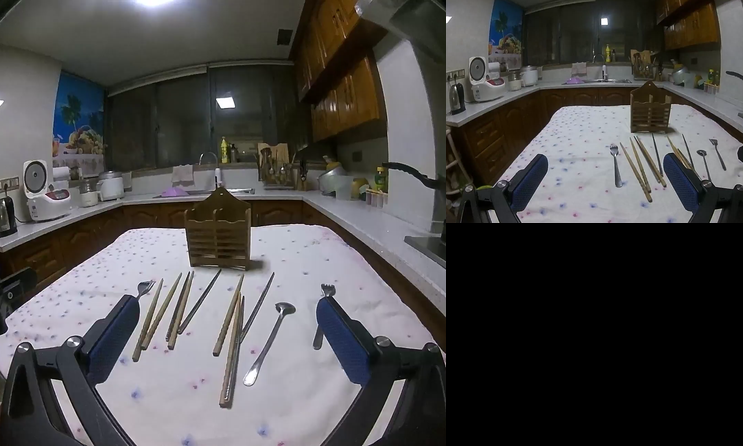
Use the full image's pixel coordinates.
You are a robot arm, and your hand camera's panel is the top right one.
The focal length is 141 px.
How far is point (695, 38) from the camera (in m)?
1.015
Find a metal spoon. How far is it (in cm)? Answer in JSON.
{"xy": [701, 152], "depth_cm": 34.2}
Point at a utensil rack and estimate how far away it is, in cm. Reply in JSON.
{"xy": [643, 67], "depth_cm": 173.2}
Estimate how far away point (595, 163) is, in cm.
34.1
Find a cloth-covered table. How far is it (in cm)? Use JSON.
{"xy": [578, 192], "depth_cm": 25.0}
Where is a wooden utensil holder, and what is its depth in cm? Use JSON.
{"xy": [650, 112], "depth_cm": 47.4}
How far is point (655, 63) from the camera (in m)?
1.729
